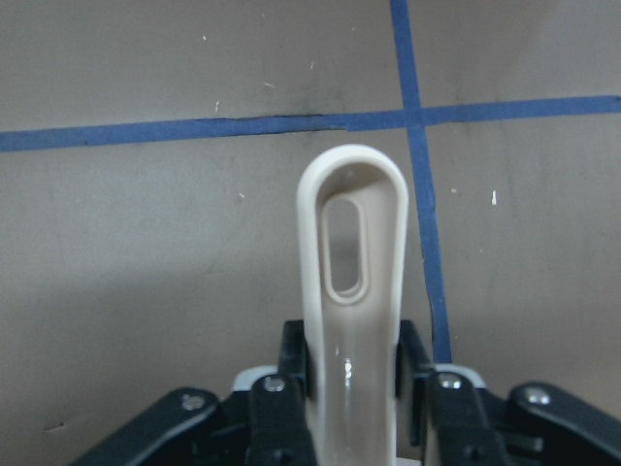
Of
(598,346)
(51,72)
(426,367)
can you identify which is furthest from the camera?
(598,346)

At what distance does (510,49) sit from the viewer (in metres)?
0.255

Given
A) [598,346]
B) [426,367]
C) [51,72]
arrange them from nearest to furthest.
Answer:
1. [426,367]
2. [51,72]
3. [598,346]

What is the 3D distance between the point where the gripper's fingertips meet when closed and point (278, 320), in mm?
77

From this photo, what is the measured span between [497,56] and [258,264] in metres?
0.175

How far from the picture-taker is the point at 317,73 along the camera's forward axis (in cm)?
24.1

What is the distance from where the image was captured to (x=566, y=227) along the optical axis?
0.823 feet

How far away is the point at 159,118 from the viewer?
0.230 m

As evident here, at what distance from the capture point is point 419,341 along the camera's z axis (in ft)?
0.454

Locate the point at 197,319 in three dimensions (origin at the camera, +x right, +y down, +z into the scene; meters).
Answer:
(-0.060, 0.044, 0.225)

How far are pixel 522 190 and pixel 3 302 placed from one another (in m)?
0.271

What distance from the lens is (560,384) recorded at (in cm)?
24.4

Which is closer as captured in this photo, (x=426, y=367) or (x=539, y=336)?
(x=426, y=367)

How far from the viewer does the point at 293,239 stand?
233mm

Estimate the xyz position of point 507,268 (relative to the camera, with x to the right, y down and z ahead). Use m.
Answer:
(0.103, 0.020, 0.245)

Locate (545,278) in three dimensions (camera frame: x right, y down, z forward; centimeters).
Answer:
(12.4, 2.5, 24.7)

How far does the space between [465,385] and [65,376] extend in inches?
7.59

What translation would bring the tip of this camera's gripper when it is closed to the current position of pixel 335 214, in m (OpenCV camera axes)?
(-0.003, -0.048, 0.074)

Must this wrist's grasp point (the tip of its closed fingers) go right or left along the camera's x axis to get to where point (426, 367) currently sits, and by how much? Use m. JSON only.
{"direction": "right", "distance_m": 0.018}

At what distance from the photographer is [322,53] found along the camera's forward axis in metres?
0.242

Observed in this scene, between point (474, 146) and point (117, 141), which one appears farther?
point (474, 146)

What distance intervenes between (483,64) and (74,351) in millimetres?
261

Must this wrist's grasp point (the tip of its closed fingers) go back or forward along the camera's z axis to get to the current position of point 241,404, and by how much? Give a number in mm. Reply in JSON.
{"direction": "back", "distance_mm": 50}

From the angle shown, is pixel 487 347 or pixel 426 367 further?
pixel 487 347

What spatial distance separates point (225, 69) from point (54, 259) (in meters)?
0.127

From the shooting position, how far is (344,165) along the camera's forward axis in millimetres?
129

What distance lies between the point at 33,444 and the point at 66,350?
45mm
